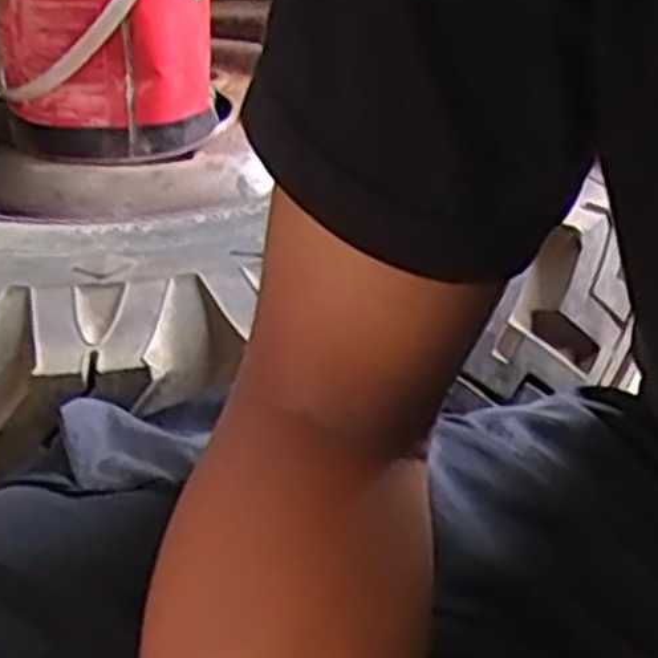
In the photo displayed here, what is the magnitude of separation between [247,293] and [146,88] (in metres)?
0.22

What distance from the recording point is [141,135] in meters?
0.70

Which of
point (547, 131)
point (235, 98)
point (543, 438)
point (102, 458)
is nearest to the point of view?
point (547, 131)

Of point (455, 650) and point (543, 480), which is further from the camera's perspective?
point (543, 480)

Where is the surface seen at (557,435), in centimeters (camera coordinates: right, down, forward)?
(10.2, 4.8, 46.8)

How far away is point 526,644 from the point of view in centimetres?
35.7

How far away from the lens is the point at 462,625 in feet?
1.16

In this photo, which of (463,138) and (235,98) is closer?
(463,138)

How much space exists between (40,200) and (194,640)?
1.607ft

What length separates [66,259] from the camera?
1.748 ft

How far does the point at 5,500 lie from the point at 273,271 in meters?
0.13

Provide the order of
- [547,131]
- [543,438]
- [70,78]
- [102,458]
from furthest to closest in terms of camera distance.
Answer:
[70,78], [543,438], [102,458], [547,131]

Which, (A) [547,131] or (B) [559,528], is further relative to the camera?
(B) [559,528]

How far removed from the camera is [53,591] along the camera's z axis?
344 mm

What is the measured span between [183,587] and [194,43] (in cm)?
47.6

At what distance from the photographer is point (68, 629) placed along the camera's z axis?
13.25 inches

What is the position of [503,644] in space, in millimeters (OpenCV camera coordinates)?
(59, 107, 355)

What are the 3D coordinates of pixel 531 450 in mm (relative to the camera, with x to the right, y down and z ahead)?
(88, 53, 458)

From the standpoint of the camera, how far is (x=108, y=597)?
1.122 feet

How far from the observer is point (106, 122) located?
27.66 inches

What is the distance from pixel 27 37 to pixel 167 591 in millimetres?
453

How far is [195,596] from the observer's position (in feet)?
1.01

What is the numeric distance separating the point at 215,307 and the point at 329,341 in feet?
0.67
